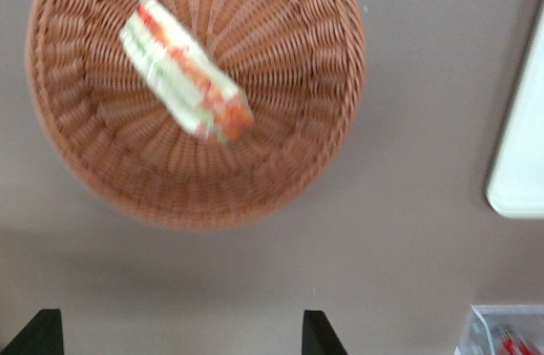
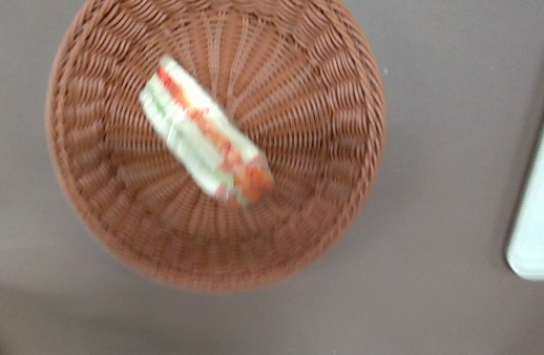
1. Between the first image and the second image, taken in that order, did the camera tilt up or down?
Up.
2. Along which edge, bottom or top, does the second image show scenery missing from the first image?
Top.
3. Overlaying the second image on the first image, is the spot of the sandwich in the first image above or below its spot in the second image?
Above.
